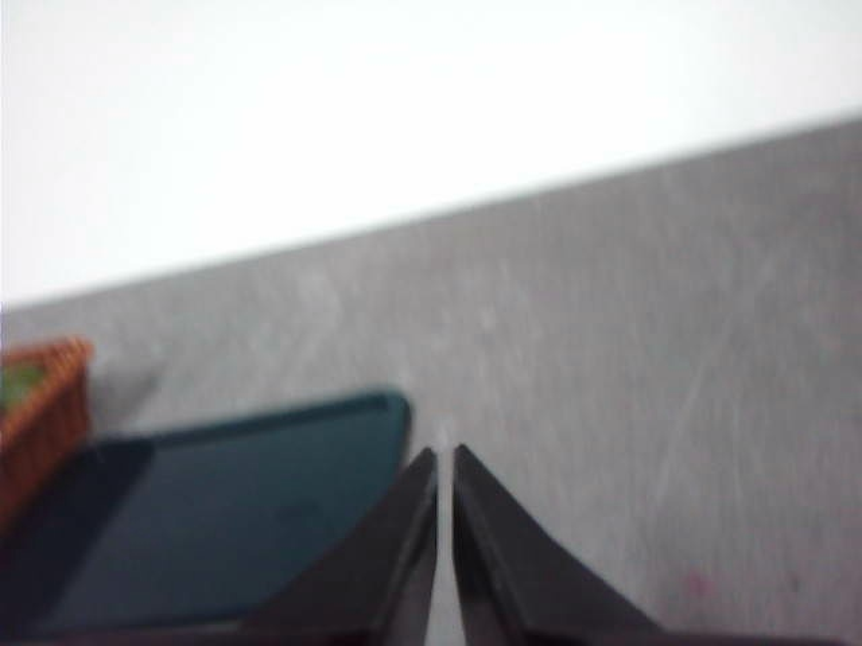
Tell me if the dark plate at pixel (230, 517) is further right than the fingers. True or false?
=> False
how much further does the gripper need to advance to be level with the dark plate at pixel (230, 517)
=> 18.9 cm
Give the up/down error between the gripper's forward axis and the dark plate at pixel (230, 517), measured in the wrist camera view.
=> Down: 16.6 cm
